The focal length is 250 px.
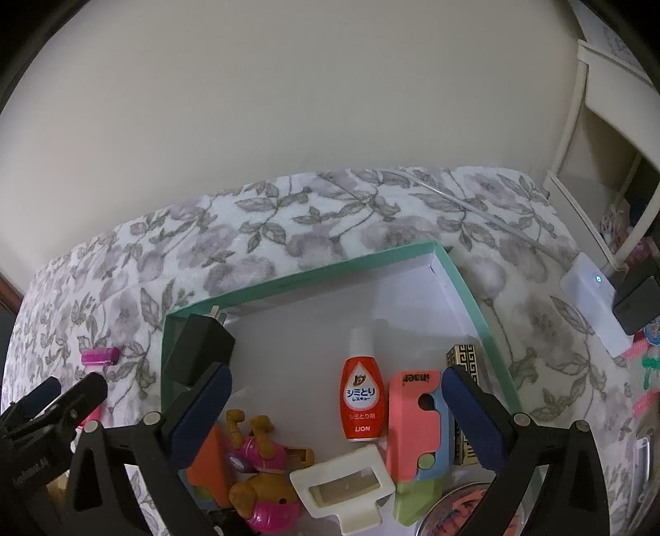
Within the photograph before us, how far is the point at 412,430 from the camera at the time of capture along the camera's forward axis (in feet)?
0.407

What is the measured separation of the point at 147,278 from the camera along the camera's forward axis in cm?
24.1

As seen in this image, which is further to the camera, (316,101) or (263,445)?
(316,101)

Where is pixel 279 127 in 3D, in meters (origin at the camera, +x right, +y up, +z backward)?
(-0.070, 0.205, -0.266)

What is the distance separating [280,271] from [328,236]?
0.057 meters

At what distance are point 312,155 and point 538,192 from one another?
0.331 m

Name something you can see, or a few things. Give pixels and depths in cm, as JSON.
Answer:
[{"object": "green box", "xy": [297, 280], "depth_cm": 18.7}]

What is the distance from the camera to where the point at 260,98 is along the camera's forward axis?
0.231m

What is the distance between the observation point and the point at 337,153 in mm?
299

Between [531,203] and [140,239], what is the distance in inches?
21.41

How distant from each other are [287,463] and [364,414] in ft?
0.191

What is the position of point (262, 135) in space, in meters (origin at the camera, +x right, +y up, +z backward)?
(-0.093, 0.198, -0.272)

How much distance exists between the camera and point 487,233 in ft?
0.731

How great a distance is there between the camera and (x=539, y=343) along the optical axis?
0.158 metres

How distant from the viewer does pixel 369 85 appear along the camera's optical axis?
0.226 metres

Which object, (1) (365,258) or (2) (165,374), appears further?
(1) (365,258)

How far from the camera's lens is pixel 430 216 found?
0.241 meters

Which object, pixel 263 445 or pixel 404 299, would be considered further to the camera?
pixel 404 299
